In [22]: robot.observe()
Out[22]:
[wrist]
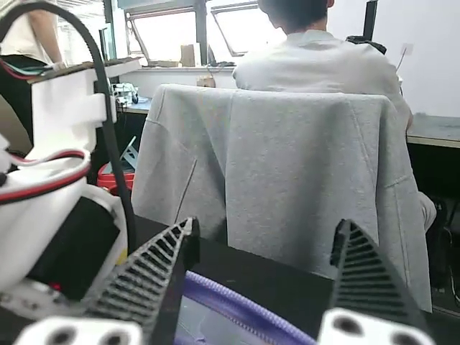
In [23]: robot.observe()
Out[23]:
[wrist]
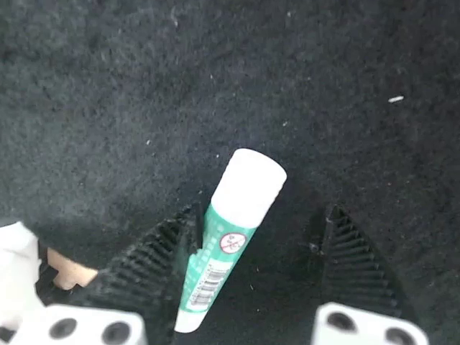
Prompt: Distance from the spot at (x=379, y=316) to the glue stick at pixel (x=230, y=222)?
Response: 6.0 centimeters or so.

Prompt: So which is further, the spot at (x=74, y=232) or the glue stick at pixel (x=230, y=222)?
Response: The spot at (x=74, y=232) is more distant.

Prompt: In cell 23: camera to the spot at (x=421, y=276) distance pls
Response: 14.3 centimeters from the camera.

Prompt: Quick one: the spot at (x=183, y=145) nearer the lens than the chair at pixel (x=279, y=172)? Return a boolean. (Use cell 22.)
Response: false

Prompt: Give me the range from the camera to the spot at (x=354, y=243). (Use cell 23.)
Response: Approximately 10.5 centimeters.

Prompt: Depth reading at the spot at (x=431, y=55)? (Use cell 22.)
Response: 152.4 centimeters, roughly.

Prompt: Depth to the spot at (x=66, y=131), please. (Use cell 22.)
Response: It's about 15.3 centimeters away.

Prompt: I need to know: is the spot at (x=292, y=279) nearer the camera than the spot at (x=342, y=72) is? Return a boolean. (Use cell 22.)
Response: true

